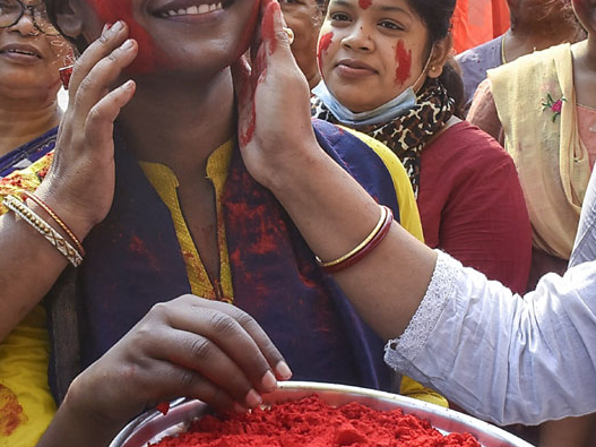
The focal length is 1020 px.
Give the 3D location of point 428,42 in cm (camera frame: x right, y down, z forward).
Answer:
(47, -66, 365)

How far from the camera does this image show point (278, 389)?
1.70 m

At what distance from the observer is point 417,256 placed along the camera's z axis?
1895mm

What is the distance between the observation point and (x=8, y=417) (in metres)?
1.81

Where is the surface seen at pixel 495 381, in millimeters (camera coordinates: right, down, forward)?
(369, 294, 1892)

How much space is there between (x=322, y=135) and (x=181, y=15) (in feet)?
1.24

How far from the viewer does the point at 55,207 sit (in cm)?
179

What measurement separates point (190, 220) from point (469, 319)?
0.58m

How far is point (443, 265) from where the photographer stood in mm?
1904

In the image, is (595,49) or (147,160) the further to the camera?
(595,49)

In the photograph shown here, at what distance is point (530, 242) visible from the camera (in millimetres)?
3202

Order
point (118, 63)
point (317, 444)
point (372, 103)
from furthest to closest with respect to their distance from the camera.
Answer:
point (372, 103) → point (118, 63) → point (317, 444)

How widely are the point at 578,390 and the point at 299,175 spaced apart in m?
0.67

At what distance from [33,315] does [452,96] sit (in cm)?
226

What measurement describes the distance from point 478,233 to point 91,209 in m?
1.59

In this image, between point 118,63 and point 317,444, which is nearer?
point 317,444

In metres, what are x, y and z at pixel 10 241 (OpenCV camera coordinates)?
(-0.48, 0.03, 1.75)

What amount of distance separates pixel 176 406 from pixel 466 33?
167 inches

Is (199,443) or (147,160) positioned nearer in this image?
(199,443)

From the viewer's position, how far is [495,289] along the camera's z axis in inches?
77.0

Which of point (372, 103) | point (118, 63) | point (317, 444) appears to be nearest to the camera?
point (317, 444)

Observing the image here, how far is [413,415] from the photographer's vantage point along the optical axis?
1694mm

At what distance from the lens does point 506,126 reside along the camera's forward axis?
12.9 feet
